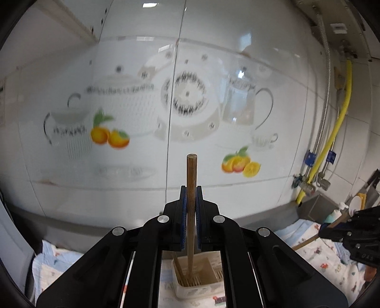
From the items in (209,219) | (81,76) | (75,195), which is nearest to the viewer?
(209,219)

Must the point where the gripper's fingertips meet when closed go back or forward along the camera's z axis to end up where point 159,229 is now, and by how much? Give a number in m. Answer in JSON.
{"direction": "back", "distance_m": 0.062}

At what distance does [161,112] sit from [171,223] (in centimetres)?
16.8

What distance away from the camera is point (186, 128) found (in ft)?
0.74

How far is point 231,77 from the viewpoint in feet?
0.69

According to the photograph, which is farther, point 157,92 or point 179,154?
point 179,154

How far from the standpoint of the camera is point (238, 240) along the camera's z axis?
60 mm

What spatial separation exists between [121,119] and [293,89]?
1.153 feet

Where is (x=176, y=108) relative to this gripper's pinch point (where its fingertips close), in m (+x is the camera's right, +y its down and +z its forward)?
(-0.022, -0.101, 0.079)

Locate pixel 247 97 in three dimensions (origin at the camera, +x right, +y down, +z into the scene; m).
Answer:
(0.098, -0.099, 0.230)

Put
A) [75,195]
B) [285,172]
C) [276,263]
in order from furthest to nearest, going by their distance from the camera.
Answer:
[285,172]
[75,195]
[276,263]

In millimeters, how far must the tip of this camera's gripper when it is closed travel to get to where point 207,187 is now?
154

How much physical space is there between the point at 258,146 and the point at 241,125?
67mm

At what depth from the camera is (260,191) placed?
32.9 cm

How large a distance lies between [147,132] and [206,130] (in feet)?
0.31

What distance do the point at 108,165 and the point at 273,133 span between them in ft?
1.05

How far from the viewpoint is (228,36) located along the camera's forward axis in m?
0.18

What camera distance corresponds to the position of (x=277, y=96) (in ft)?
0.81

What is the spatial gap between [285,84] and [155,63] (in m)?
0.26

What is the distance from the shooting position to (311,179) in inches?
14.38

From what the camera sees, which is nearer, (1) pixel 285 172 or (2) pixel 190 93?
(2) pixel 190 93

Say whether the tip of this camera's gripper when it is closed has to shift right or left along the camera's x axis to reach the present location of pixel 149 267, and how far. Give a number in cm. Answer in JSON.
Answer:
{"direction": "left", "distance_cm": 1.7}

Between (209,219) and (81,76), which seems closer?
(209,219)

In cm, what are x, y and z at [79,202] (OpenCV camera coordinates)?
(-22.5, 9.9, 21.8)

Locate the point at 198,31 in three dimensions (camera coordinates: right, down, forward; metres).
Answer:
(0.011, -0.191, 0.170)

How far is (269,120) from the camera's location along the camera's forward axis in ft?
0.86

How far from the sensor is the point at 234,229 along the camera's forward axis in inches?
2.68
